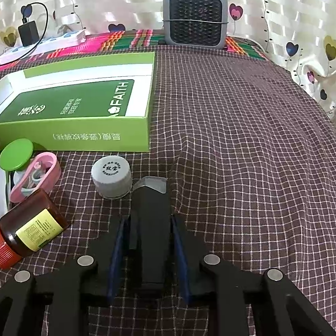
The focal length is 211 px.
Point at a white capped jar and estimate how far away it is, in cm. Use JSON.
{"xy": [112, 177], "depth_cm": 13.4}
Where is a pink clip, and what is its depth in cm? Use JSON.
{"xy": [37, 174], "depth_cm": 15.0}
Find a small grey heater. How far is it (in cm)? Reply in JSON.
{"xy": [195, 20], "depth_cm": 29.1}
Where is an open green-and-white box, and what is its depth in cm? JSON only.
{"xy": [86, 140], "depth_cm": 16.3}
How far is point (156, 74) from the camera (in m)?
0.27
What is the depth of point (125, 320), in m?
0.09
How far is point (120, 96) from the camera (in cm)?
22.8
